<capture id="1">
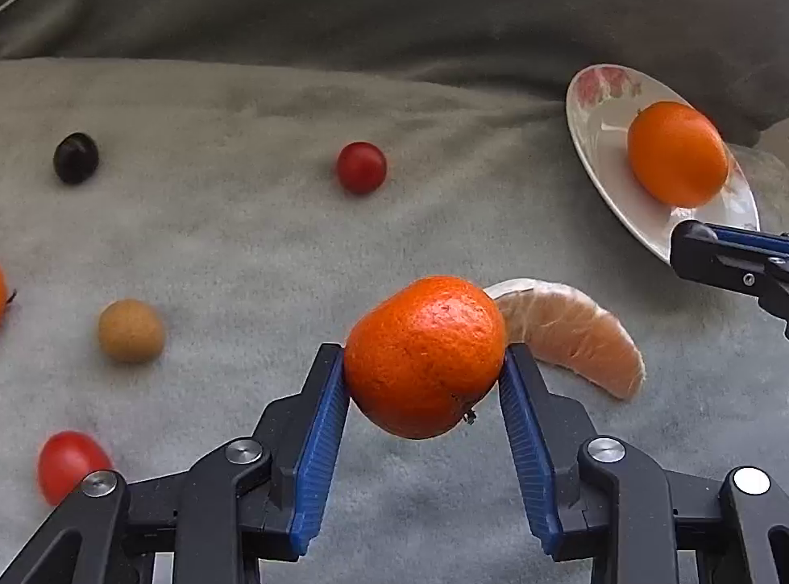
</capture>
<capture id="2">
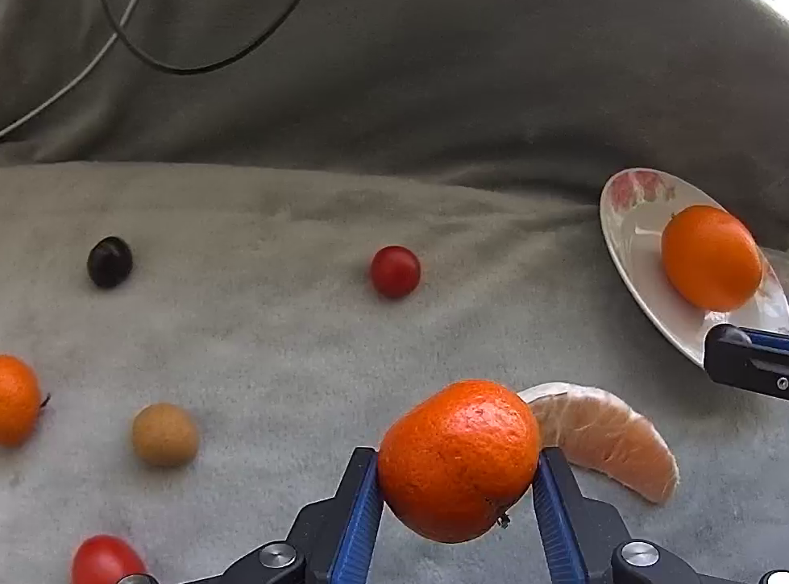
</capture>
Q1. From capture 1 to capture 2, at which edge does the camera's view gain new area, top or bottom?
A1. top

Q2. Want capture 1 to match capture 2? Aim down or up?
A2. up

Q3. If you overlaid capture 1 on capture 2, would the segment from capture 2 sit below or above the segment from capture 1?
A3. below

